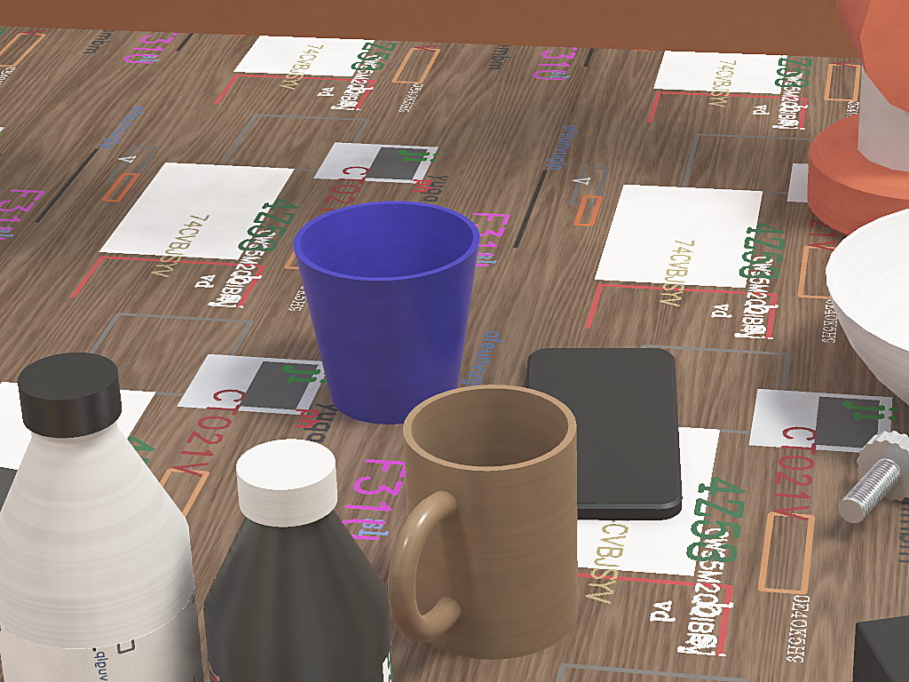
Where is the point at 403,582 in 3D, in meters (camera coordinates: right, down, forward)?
(-0.018, 0.087, 0.846)

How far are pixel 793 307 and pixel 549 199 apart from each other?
17.9 centimetres

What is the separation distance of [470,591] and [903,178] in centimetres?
42.6

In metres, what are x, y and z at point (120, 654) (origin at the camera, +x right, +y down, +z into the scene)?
(-0.102, 0.096, 0.714)

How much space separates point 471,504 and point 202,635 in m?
0.129

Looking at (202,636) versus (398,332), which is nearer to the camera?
(202,636)

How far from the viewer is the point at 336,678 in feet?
2.337

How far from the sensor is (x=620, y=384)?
106.8 centimetres

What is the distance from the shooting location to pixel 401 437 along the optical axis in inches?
41.24

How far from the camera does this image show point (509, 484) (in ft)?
2.818

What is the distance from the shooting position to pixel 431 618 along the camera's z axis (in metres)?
0.874

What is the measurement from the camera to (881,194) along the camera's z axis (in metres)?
1.188

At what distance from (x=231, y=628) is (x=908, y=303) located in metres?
0.489

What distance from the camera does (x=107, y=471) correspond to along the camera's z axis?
70.4 centimetres

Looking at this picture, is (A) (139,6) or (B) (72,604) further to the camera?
(A) (139,6)

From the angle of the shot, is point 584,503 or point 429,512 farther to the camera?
point 584,503

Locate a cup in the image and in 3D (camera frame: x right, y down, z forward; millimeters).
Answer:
[389, 319], at (-29, -10, 1023)

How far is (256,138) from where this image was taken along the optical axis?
53.57 inches
